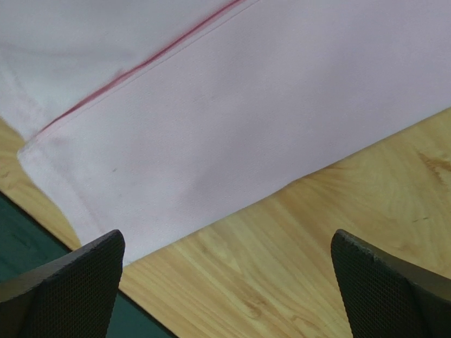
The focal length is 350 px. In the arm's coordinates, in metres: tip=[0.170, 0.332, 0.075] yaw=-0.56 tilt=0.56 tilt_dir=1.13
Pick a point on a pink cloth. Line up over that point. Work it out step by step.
Pink cloth: pixel (301, 77)
Going straight down, the gripper lands at: (238, 188)
Gap right in the image ≈ 0.033 m
Gap up in the image ≈ 0.063 m
Image right, in the arm's axes = (cos(yaw), sin(yaw)) = (cos(-0.56), sin(-0.56)) = (0.847, -0.531)
Image up, in the arm's axes = (-sin(yaw), cos(yaw)) = (0.531, 0.847)
Move = gap right × image right + gap up × image up = 0.033 × (0.847, -0.531) + 0.063 × (0.531, 0.847) = (0.061, 0.036) m
Target = tip + move = (0.170, 0.332) + (0.061, 0.036) = (0.231, 0.368) m
Length of the move = √(0.061² + 0.036²) = 0.071 m
Lined up before the move (within 0.02 m)? 0.071 ≥ 0.02, so no
